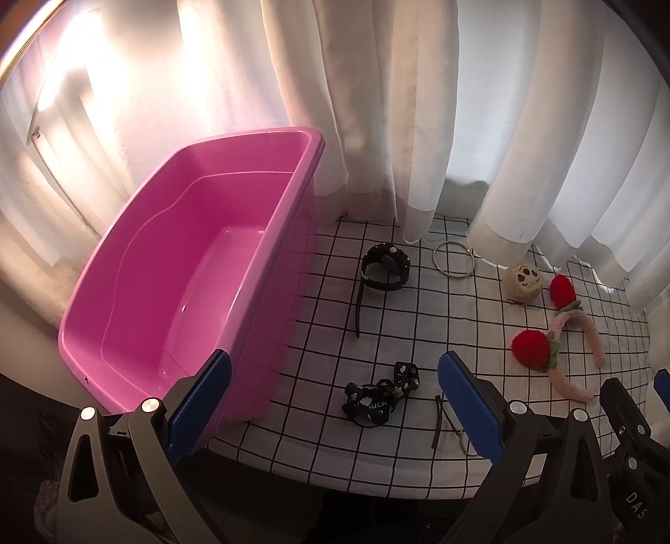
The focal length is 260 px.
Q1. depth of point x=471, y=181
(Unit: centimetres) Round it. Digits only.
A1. 36

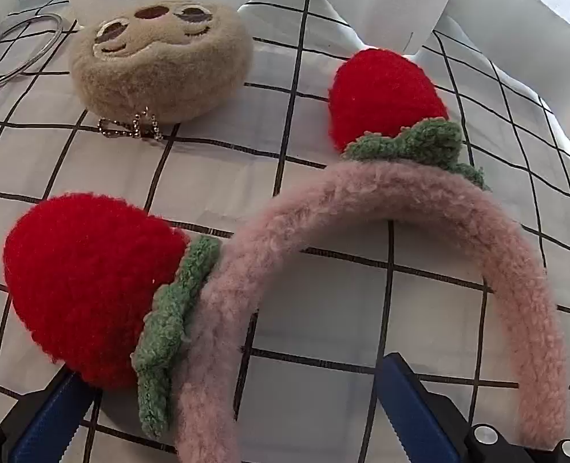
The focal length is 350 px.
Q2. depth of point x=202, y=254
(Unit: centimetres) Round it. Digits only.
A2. 9

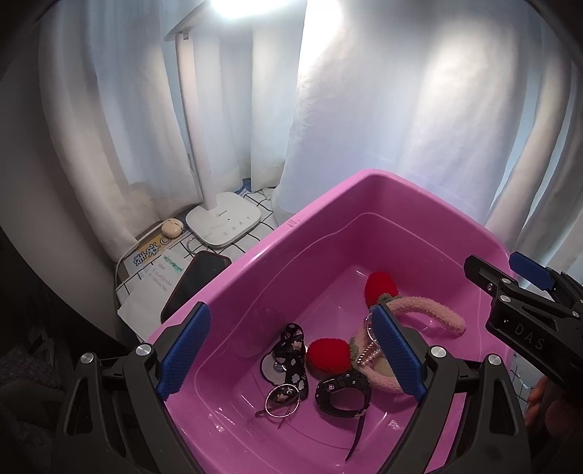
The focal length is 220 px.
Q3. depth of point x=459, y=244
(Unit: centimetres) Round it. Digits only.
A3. 24

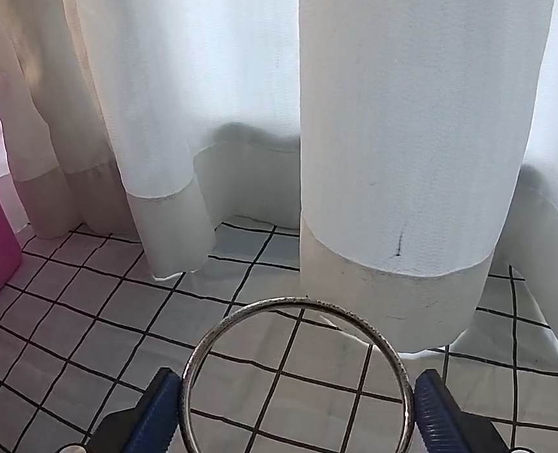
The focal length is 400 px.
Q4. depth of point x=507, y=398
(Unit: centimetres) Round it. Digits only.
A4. 19

